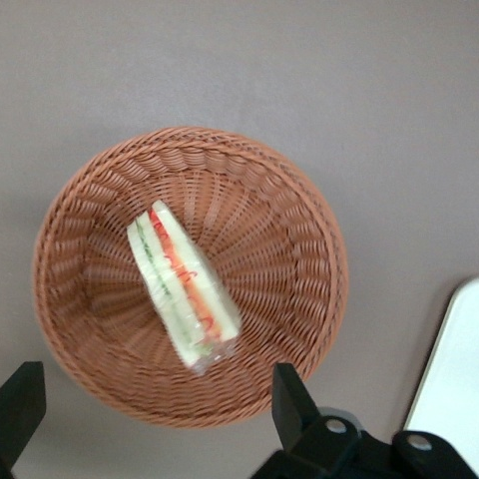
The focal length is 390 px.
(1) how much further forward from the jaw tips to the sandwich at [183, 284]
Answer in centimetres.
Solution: approx. 15.2 cm
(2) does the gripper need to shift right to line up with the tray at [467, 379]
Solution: yes
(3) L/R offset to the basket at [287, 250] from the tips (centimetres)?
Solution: 11.2 cm to the right
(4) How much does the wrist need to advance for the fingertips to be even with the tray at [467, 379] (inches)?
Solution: approx. 9.8 in
